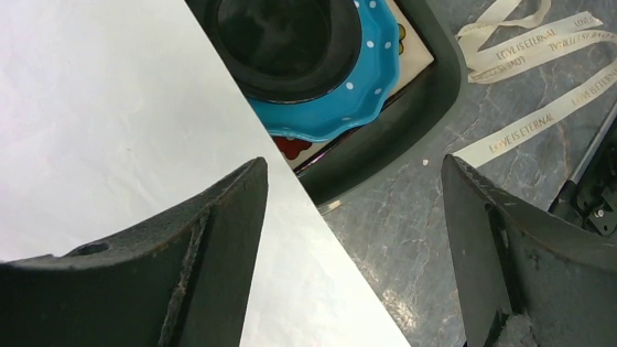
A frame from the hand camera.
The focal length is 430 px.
how far forward along the gripper's axis is the white paper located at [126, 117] relative to the finger tips
Report lengths in meters. ~0.107 m
how far left-right is the white paper relative to the hand
Report lengths in meters. left by 0.159 m
